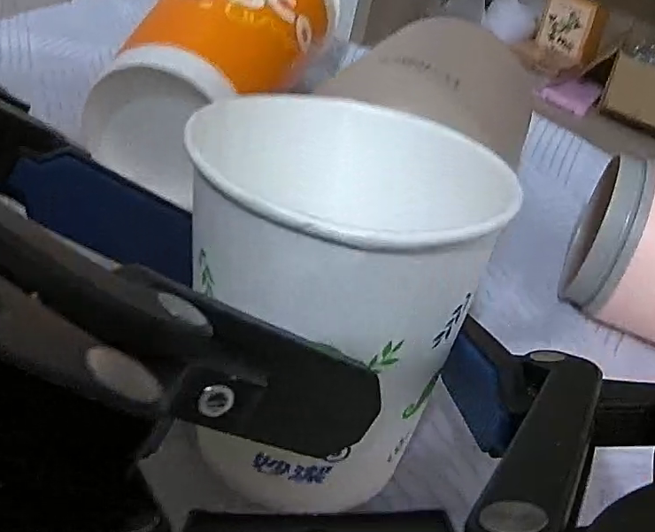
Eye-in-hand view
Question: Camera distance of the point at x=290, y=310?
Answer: Roughly 10.0 cm.

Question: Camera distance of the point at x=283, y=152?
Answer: Roughly 12.9 cm.

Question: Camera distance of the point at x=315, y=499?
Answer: Roughly 13.9 cm.

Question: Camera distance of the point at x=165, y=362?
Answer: Roughly 7.6 cm.

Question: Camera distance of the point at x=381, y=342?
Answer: Roughly 10.3 cm.

